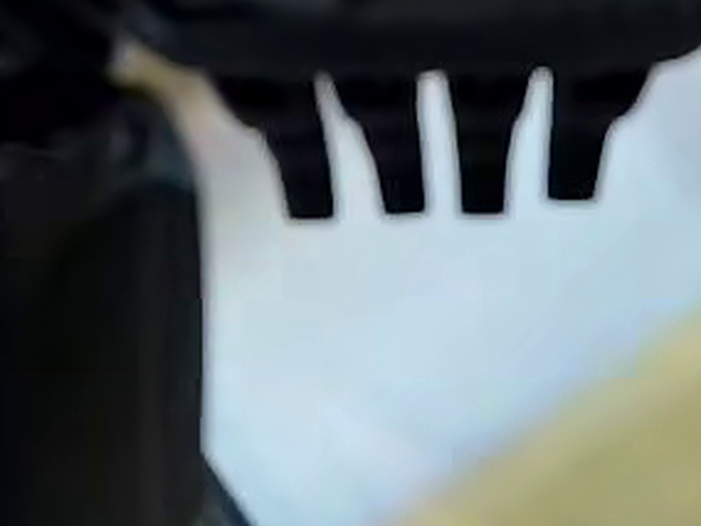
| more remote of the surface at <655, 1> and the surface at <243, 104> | The surface at <243, 104>. |
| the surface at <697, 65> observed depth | 0.351 m. |
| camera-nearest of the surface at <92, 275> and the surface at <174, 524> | The surface at <92, 275>. |
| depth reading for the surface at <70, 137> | 0.067 m. |
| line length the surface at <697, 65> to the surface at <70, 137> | 0.361 m. |
